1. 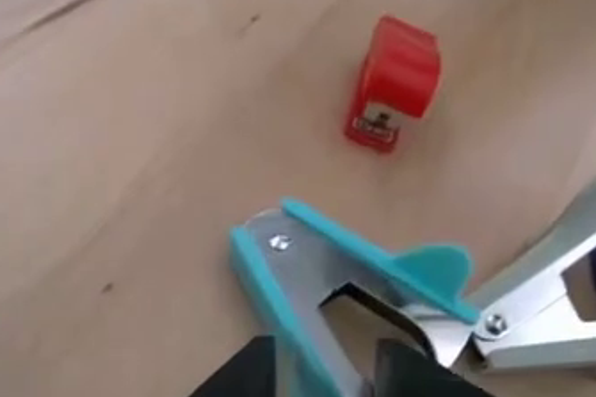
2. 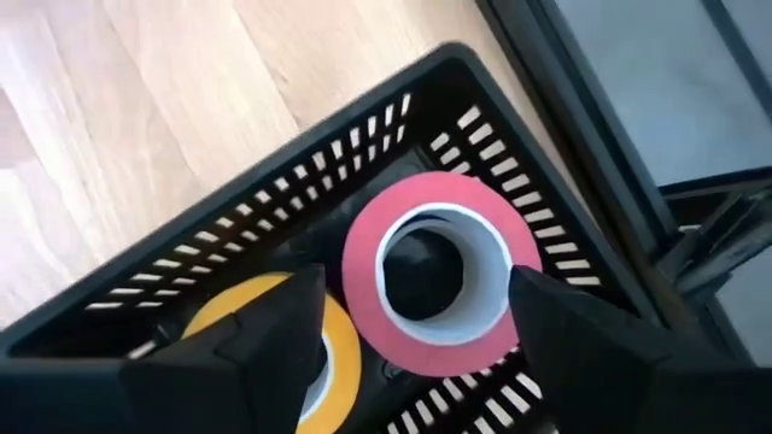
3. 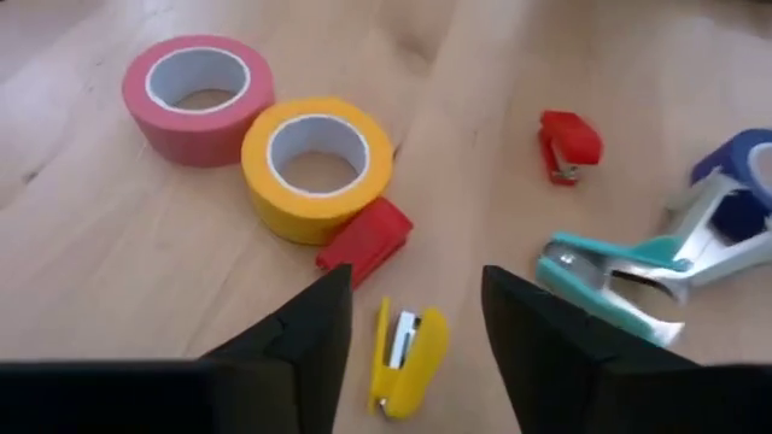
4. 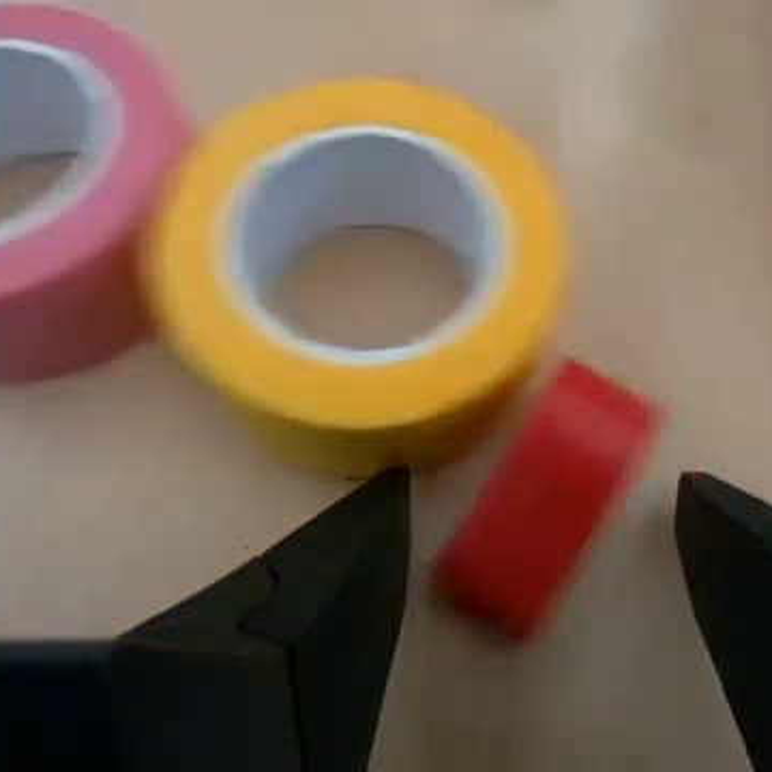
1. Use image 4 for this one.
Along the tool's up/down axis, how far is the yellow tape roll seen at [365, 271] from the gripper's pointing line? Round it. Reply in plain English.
The up/down move of the end effector in its own frame that lines it up with the yellow tape roll seen at [365, 271] is 0.03 m up.
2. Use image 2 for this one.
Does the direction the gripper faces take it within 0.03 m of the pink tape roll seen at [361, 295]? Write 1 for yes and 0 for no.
1
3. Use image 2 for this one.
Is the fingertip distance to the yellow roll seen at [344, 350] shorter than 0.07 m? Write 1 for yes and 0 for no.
1
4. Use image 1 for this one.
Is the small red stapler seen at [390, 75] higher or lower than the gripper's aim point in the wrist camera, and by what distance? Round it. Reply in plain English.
In the tool frame, the up-or-down offset from the tool line to the small red stapler seen at [390, 75] is 0.05 m up.
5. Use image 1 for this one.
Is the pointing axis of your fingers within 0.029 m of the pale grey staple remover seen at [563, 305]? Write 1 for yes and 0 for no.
0
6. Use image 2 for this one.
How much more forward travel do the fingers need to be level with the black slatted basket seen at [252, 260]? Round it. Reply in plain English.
Looking down the gripper's axis, the fingertips are behind the black slatted basket seen at [252, 260] by 0.04 m.
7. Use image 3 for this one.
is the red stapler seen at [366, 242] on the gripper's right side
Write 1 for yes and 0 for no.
0
